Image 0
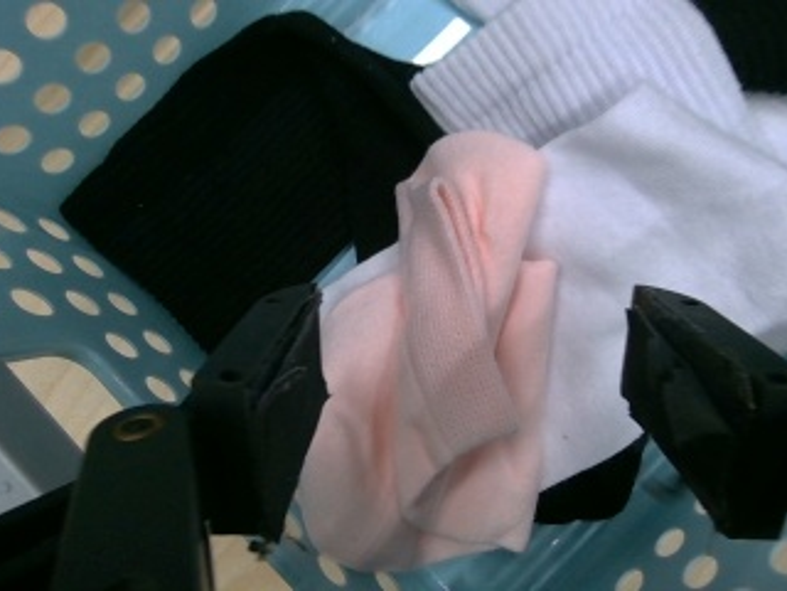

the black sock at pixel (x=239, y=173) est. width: 3.8in
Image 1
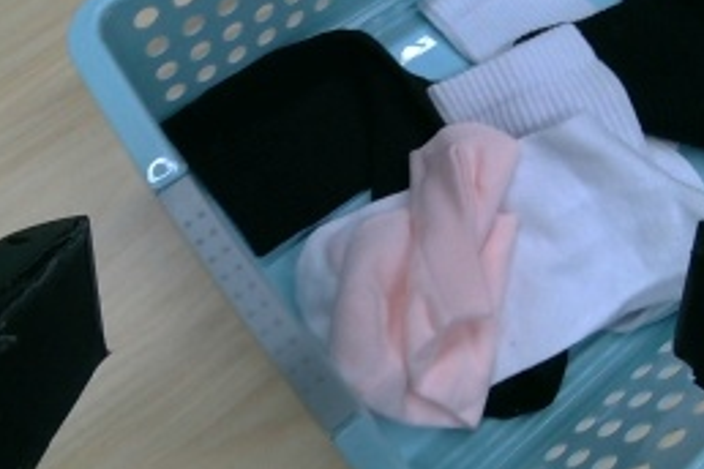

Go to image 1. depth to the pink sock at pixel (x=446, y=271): 8.1in
